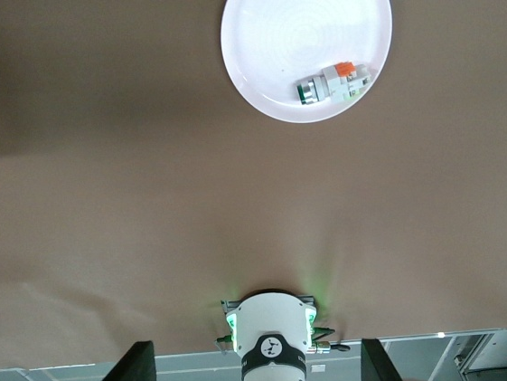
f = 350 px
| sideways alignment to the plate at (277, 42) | Right 0.009 m. |
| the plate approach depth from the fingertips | 0.251 m. |
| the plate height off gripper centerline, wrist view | Up 0.227 m. |
